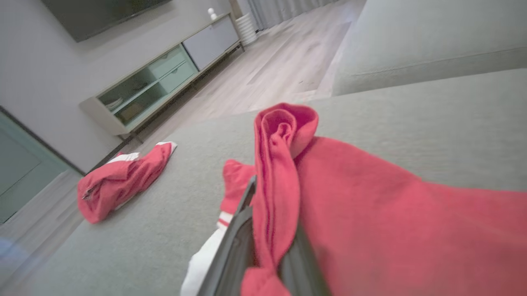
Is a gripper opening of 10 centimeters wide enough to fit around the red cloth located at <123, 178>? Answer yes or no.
Yes
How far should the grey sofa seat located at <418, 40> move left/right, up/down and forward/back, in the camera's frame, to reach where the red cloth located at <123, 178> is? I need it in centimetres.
51.2 centimeters to the left, then 25.6 centimeters down, then 5.3 centimeters back
